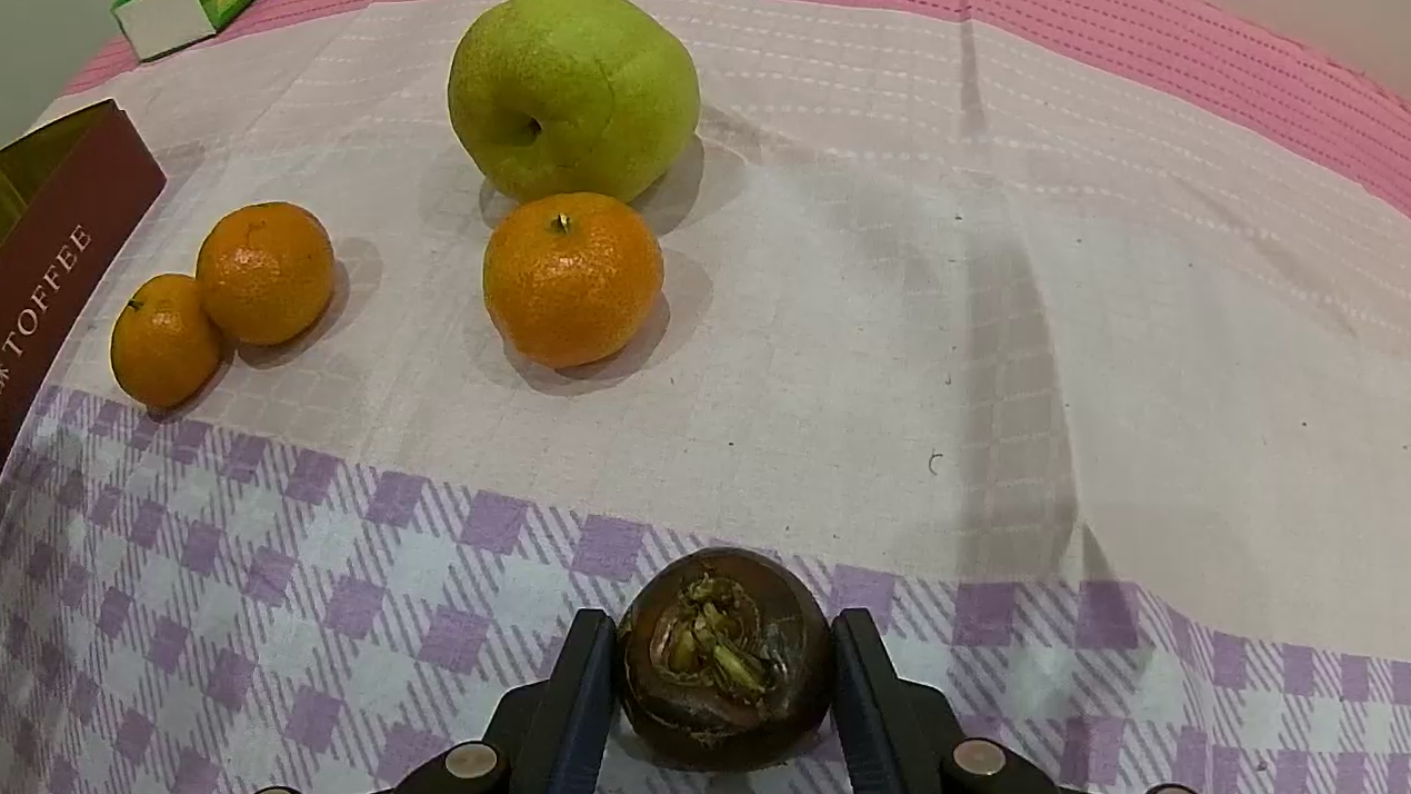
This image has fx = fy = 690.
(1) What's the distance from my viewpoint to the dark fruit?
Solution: 10.0 centimeters.
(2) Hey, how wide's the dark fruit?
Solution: 3.3 centimeters.
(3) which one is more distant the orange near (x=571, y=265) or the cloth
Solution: The cloth.
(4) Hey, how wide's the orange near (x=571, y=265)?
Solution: 3.8 centimeters.
